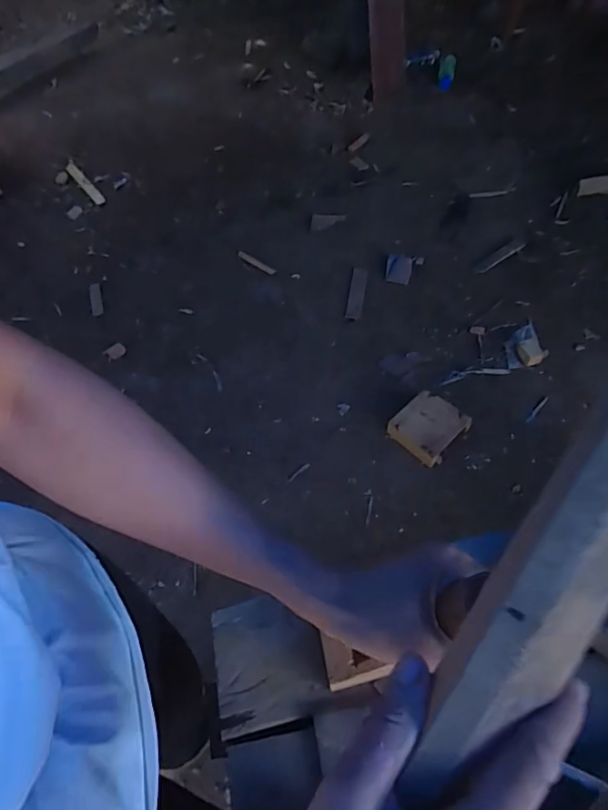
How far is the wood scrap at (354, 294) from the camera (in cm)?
163.1
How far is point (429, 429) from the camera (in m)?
1.31
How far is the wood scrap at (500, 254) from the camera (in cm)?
169.4
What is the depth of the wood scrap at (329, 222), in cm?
181.0
